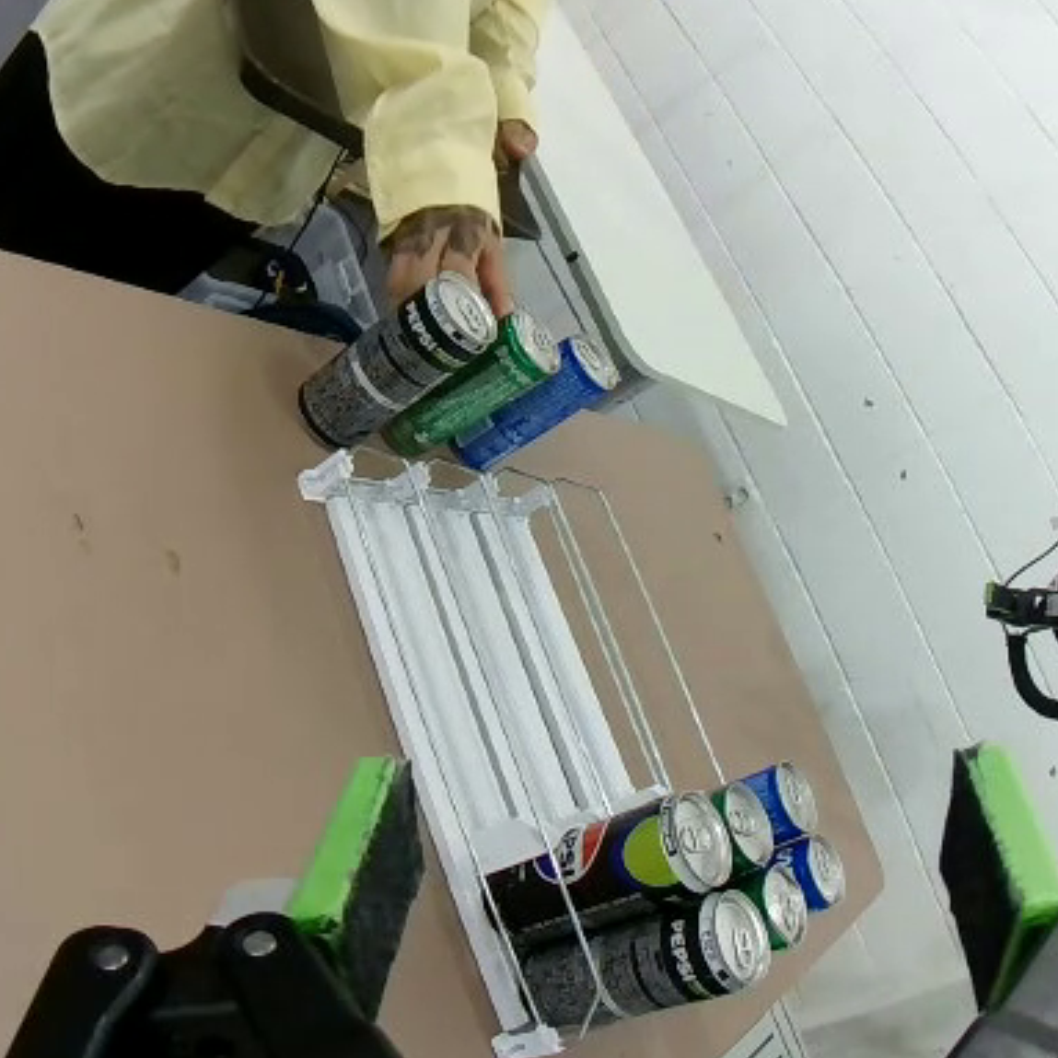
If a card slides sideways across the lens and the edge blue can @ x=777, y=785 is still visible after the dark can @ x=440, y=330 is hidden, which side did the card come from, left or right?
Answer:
left
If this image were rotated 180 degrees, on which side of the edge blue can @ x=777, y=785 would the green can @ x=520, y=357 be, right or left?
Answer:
right
